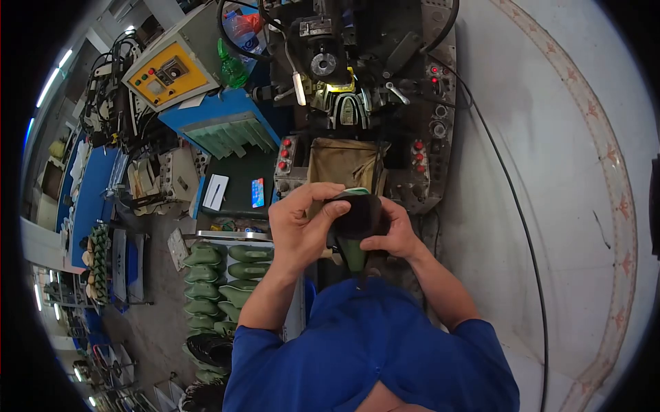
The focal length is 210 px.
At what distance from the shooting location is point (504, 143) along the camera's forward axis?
2.223ft

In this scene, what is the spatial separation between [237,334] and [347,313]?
0.754 feet

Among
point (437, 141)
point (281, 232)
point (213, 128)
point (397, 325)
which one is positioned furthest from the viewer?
point (437, 141)

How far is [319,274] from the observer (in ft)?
4.720

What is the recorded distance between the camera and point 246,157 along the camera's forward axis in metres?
1.113

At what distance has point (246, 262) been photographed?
0.868 meters

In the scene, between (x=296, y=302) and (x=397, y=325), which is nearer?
(x=397, y=325)

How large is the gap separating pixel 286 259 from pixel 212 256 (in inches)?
30.73

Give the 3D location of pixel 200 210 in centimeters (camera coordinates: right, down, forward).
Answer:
(-88.1, 1.1, 107.6)

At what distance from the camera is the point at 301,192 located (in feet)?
0.857

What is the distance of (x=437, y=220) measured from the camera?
161.5 centimetres

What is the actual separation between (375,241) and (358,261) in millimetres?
54

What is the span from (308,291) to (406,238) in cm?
97.5

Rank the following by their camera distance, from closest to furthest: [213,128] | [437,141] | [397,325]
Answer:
[397,325] < [213,128] < [437,141]

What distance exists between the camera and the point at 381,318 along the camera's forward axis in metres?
0.335

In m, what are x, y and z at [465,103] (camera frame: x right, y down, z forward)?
(0.716, -0.625, 0.996)

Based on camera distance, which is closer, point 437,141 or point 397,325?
point 397,325

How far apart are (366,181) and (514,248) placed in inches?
25.68

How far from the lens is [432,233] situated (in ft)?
5.157

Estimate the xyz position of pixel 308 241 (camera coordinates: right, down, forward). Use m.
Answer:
(-0.046, 0.043, 0.267)

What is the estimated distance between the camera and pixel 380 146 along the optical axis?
725 millimetres

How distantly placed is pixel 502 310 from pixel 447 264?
28.03 inches

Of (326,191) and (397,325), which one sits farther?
(397,325)
